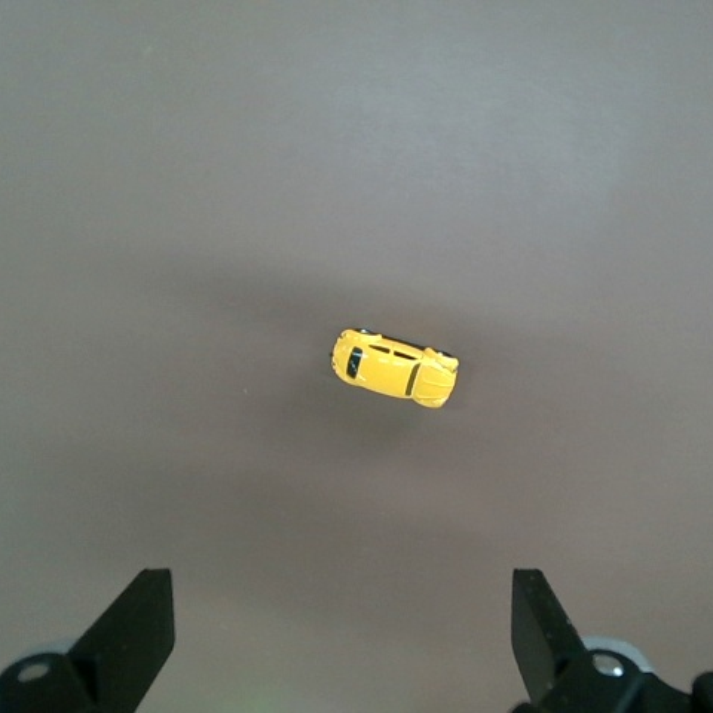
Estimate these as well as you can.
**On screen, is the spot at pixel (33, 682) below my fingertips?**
Yes.

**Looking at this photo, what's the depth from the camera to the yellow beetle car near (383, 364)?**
Around 18.3 inches.

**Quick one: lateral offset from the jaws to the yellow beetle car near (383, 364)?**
Something like 0.5 inches to the right.

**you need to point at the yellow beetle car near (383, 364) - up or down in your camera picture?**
It has to go up to point at the yellow beetle car near (383, 364).

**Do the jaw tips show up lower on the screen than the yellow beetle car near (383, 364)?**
Yes.

